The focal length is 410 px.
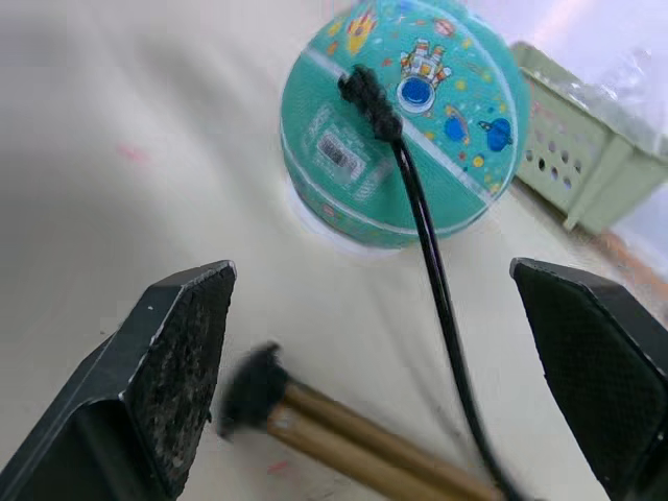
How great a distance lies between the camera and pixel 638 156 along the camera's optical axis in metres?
0.41

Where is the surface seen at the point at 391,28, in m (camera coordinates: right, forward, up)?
(0.032, 0.223, 0.118)

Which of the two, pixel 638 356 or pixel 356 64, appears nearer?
pixel 638 356

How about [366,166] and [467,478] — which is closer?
[467,478]

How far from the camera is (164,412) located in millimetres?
64

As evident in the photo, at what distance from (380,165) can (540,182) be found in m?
0.31

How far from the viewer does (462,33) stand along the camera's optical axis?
0.22 m

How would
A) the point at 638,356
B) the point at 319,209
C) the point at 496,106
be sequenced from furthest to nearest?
the point at 319,209
the point at 496,106
the point at 638,356

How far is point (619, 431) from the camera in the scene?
64 mm

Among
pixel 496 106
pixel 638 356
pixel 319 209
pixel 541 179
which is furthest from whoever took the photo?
pixel 541 179

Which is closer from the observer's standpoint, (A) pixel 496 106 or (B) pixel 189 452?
(B) pixel 189 452

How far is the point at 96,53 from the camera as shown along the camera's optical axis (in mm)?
315

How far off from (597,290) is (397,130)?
0.14 m

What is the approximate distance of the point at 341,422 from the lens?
0.19 metres

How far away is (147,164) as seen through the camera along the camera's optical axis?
0.872 ft

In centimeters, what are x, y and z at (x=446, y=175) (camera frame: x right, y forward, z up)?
(6.3, 22.9, 3.8)

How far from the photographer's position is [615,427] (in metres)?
0.07

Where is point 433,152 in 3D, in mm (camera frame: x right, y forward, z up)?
(54, 223, 50)

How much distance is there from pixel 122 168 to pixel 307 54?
135mm

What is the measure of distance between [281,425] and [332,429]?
0.02m

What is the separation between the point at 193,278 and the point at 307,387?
0.465 feet

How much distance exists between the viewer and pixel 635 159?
0.41 meters

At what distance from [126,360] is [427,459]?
17.7 centimetres
